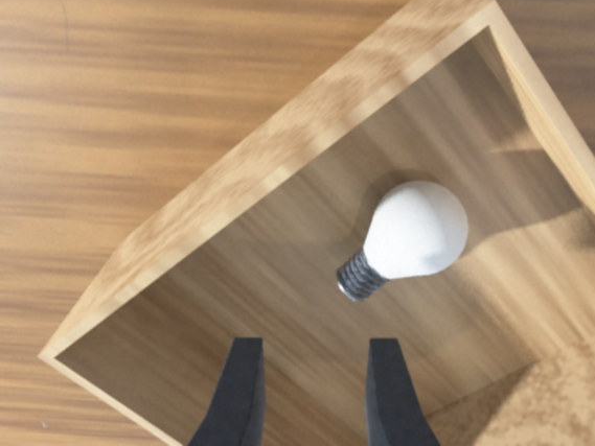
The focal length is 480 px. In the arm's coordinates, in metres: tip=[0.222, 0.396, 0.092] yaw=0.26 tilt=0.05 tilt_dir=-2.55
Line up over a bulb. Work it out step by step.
Bulb: at (407, 238)
Spot straight below the gripper: (324, 255)
Gap right in the image ≈ 0.020 m
Gap up in the image ≈ 0.022 m
Image right, in the arm's axes = (cos(yaw), sin(yaw)) = (cos(0.26), sin(0.26)) = (0.966, 0.257)
Image up, in the arm's axes = (-sin(yaw), cos(yaw)) = (-0.257, 0.966)
Move = gap right × image right + gap up × image up = 0.020 × (0.966, 0.257) + 0.022 × (-0.257, 0.966) = (0.014, 0.026) m
Goal = tip + move = (0.222, 0.396) + (0.014, 0.026) = (0.236, 0.422) m
Length of the move = √(0.014² + 0.026²) = 0.030 m
Lined up to begin with (within 0.02 m)? 0.030 ≥ 0.02, so no
